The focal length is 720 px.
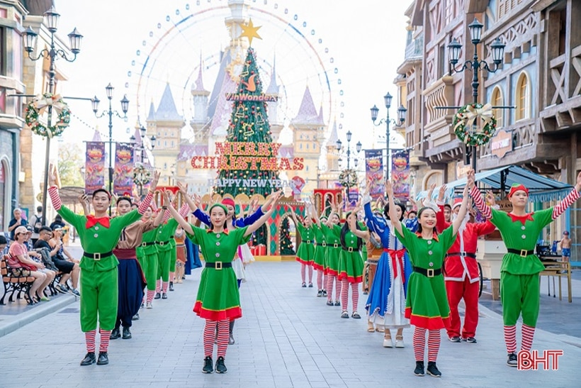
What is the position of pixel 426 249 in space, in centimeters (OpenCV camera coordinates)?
(153, 62, 816)

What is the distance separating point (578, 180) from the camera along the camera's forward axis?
8398 mm

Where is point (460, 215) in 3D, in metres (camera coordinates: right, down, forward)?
(1.93, 0.24, 8.20)

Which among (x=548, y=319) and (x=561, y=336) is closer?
(x=561, y=336)

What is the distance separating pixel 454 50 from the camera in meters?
18.6

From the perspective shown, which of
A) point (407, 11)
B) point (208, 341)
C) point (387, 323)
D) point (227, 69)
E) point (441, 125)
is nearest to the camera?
point (208, 341)

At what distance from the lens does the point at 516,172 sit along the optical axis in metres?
17.9

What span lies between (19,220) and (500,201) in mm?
13202

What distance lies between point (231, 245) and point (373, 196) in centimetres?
2625

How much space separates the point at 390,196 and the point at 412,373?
2008 millimetres

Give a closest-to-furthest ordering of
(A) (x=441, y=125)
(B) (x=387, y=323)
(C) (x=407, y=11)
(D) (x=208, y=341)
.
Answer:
(D) (x=208, y=341) < (B) (x=387, y=323) < (A) (x=441, y=125) < (C) (x=407, y=11)

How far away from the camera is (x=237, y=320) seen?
1246 centimetres

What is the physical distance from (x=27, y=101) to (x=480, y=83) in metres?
20.0

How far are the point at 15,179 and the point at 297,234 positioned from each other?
41.3 ft

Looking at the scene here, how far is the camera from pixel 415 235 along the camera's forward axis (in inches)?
326

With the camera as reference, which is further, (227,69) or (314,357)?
(227,69)

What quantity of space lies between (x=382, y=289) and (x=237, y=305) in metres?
2.48

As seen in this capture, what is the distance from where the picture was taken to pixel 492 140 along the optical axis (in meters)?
28.5

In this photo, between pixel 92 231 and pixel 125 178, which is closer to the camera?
pixel 92 231

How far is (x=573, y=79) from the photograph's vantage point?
862 inches

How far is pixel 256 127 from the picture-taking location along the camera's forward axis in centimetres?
3575

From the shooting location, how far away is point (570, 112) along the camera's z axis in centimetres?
2139

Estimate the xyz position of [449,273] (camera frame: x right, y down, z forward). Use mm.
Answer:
(2312, 1154, 10539)
